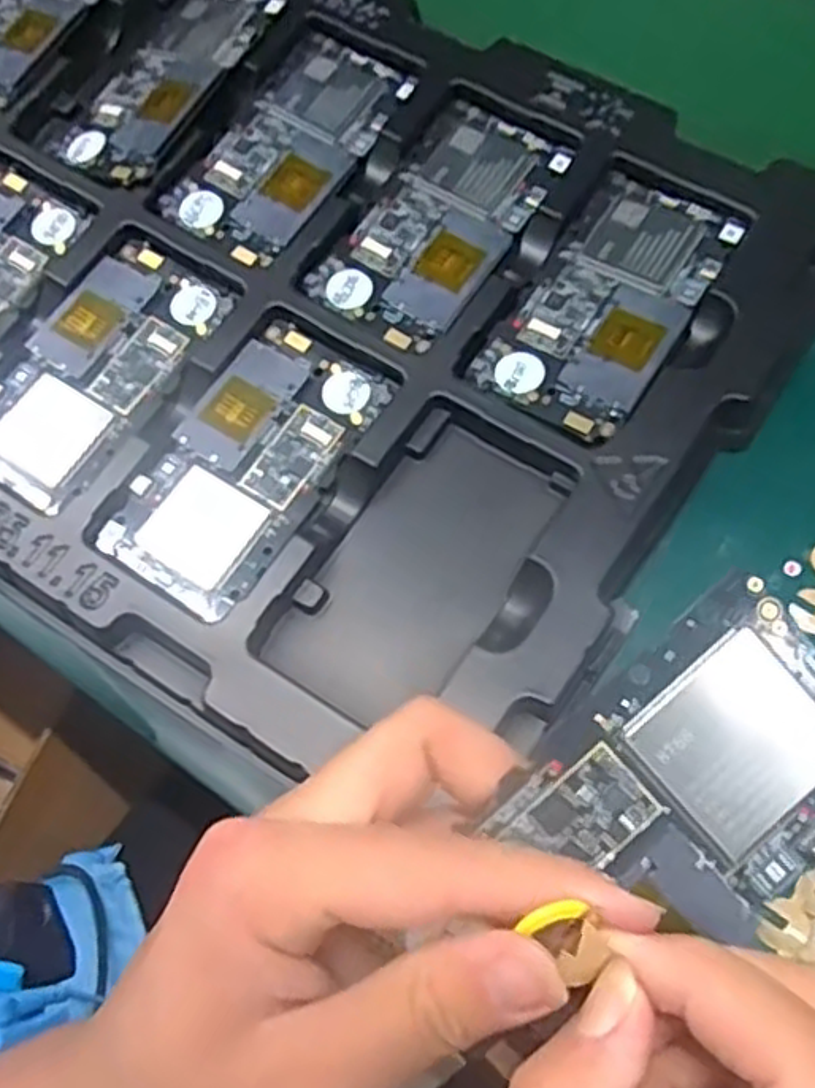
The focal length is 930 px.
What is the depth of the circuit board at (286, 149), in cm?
43.3
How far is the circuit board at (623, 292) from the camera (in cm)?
39.0
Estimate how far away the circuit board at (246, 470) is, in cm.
38.5
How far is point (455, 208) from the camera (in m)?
0.41
